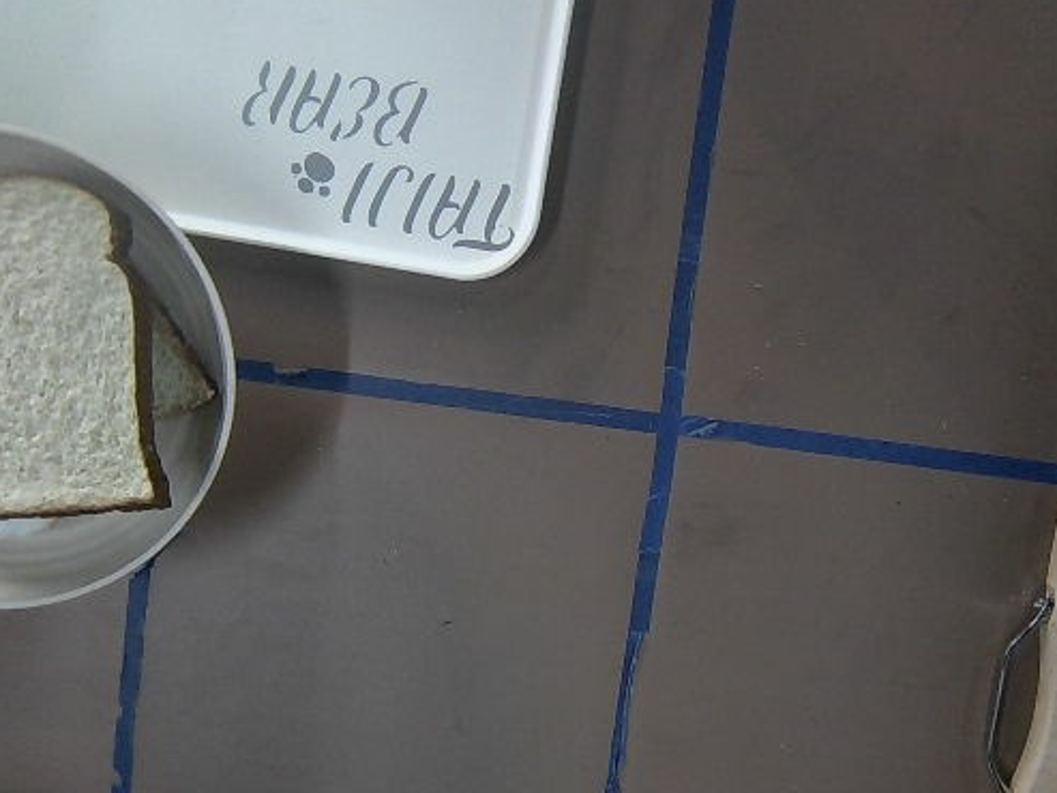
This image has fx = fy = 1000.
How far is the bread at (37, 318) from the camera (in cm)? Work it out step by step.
Real size: about 13.3 cm
Edge pixels: (32, 177), (46, 515)
Size in pixels = sqrt((46 - 32)^2 + (515 - 177)^2) = 338 px
Distance from the camera = focal length * real size / size in pixels = 1000 * 13.3 / 338 = 39.3 cm
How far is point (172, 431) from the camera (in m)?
0.457
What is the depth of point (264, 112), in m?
0.459
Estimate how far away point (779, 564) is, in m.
0.475
